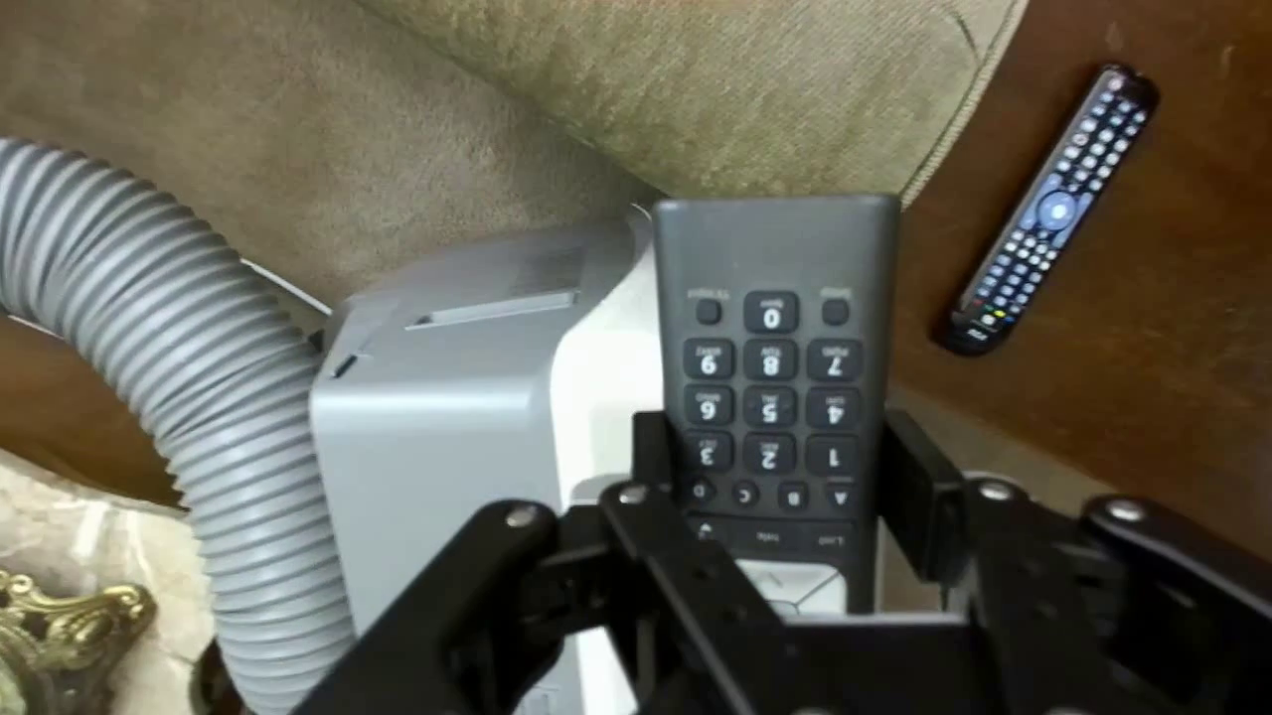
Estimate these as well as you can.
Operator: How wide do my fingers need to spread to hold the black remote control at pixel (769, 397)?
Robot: 4.5 centimetres
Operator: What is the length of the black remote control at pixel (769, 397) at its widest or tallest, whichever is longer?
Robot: 7.8 centimetres
